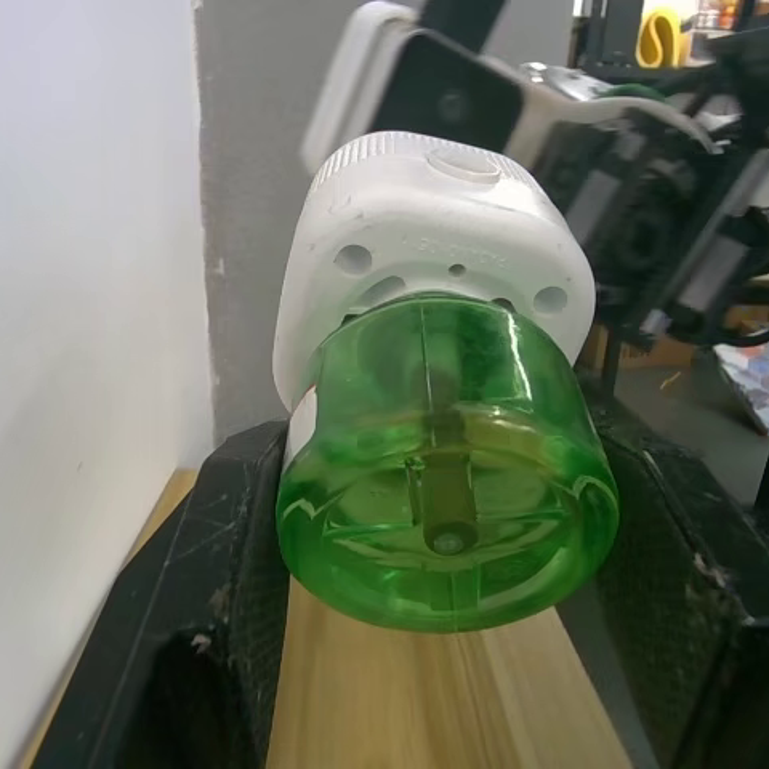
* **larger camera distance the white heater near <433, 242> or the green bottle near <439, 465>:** the white heater
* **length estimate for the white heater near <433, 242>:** 8 cm
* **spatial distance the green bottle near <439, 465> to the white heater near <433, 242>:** 4 cm
